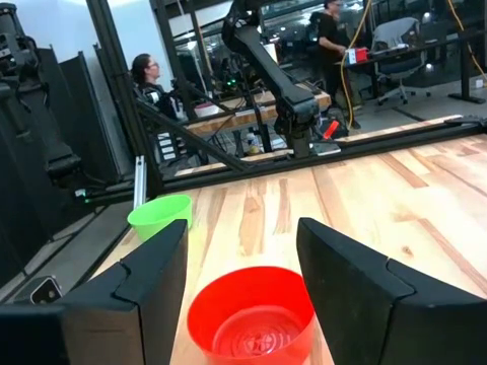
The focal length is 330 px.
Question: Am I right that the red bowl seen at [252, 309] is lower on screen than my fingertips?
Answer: yes

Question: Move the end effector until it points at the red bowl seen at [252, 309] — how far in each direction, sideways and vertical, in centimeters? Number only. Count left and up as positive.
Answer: (-2.5, -19.9)

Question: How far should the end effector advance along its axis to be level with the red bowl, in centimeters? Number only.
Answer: 19.0

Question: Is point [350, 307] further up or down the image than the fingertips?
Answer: down

